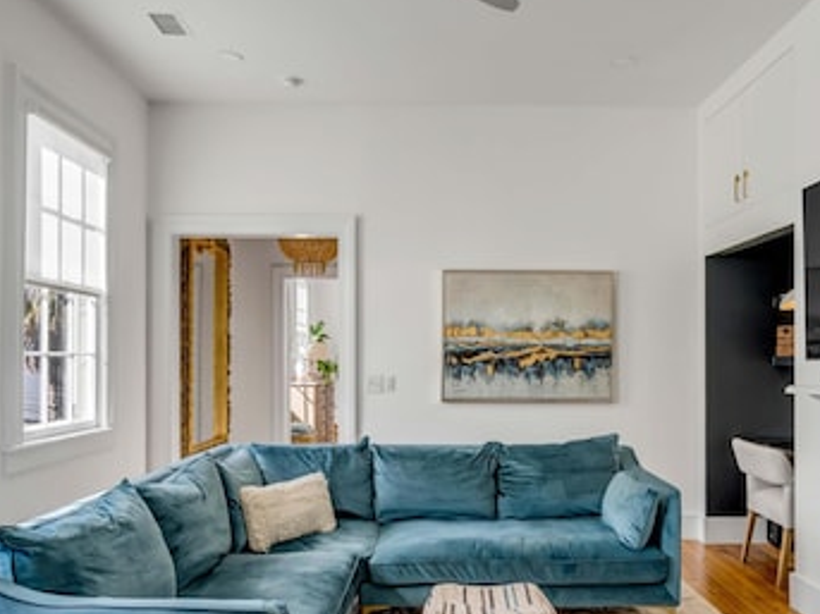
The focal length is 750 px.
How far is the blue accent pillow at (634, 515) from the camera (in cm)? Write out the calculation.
Endpoints: (630, 471), (630, 549)
Actual size ~ 35.3 cm
Size in the image = 549 - 471 = 78 px
Depth = focal length * actual size / size in the image = 750 * 35.3 / 78 = 339.4 cm
